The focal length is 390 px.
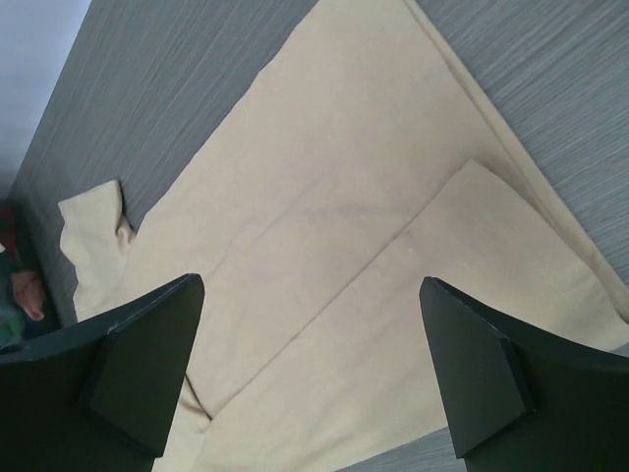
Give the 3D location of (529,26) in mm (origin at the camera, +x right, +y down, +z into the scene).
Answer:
(126, -123, 224)

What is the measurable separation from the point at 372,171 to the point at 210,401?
1.079 feet

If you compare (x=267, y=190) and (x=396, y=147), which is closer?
(x=396, y=147)

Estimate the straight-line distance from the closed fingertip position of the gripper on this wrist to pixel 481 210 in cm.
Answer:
15.6

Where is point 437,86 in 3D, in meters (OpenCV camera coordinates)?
(0.082, -0.101, 0.258)

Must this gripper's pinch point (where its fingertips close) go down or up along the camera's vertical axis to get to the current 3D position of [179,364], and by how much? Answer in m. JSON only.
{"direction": "down", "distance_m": 0.024}

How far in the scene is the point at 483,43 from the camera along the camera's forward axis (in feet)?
0.785

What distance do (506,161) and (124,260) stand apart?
1.532ft

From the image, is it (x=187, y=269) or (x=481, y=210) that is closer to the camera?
(x=481, y=210)

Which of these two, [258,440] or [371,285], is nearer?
[371,285]

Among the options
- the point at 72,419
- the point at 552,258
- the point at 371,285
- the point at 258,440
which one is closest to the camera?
the point at 72,419

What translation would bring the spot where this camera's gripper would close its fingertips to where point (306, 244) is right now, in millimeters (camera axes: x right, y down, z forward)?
(-6, -10, 188)

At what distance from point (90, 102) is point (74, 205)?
15.6 cm

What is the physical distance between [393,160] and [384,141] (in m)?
0.016

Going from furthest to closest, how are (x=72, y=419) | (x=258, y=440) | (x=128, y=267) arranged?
(x=128, y=267) → (x=258, y=440) → (x=72, y=419)

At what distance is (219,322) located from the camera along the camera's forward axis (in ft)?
1.364

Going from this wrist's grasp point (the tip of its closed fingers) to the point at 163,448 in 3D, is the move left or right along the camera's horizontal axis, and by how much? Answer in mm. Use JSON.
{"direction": "left", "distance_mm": 42}

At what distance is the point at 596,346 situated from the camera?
226 mm

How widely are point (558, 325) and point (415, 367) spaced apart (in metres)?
0.105

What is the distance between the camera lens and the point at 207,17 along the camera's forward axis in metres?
0.367

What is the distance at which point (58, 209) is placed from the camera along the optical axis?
601 mm

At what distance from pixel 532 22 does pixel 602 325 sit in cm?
18.3

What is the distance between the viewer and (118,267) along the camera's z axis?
51.9 centimetres

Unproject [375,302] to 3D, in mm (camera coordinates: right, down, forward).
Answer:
(48, 53, 306)

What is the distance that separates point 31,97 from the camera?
563 millimetres

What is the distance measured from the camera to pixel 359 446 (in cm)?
33.4

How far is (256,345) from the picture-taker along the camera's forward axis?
1.277 ft
